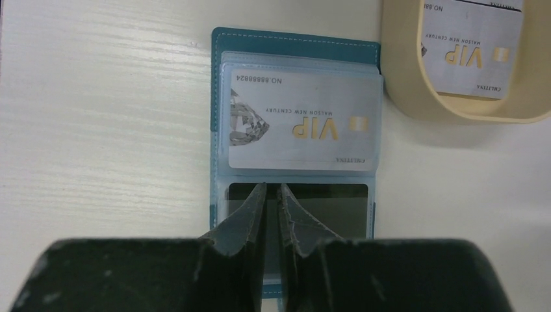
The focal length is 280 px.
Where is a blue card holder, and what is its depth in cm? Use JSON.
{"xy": [284, 126], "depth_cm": 15.9}
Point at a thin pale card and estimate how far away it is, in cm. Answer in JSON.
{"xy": [303, 118], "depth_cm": 16.0}
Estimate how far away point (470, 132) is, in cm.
19.1
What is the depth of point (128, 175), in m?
0.158
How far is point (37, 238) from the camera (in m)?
0.152
